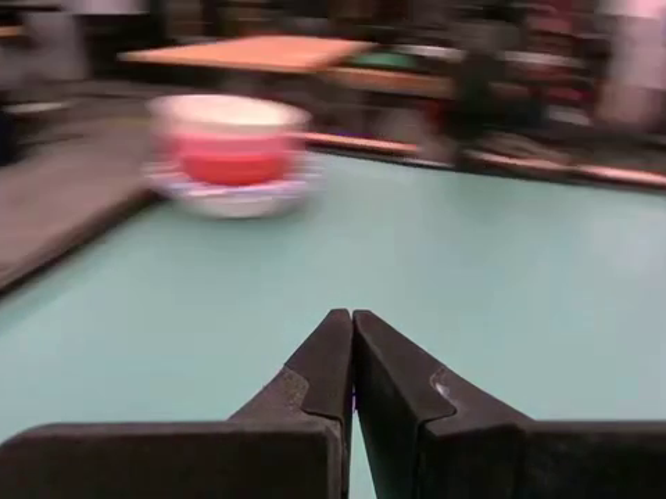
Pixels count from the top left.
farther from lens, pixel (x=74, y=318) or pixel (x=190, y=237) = pixel (x=190, y=237)
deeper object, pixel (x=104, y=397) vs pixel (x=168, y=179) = pixel (x=168, y=179)
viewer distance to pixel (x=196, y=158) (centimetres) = 51.1
